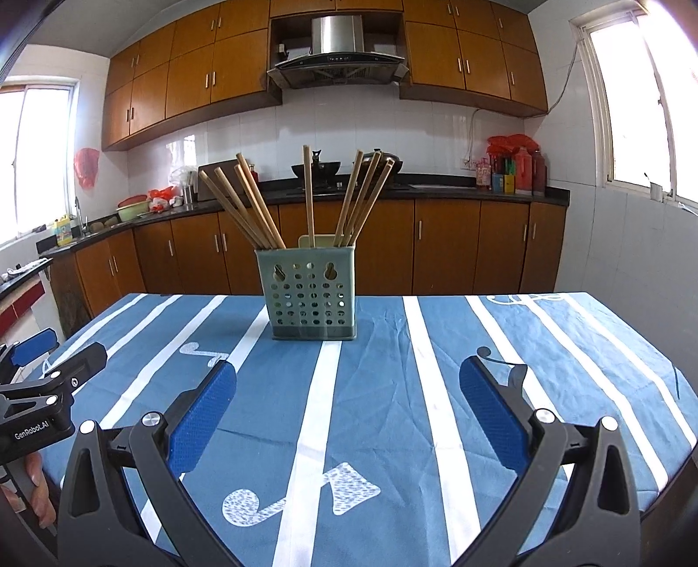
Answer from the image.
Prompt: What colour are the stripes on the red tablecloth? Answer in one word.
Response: White, but the tablecloth is blue.

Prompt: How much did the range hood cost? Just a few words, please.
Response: Can't tell from the photo.

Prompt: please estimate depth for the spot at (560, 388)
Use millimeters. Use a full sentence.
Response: From the lens, the spot at (560, 388) is about 253 millimetres away.

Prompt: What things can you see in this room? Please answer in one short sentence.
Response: I can see a holder with chopsticks on a covered table, wooden cabinets, a range hood, a wok, bottles, red plastic bags, windows and a gripper.

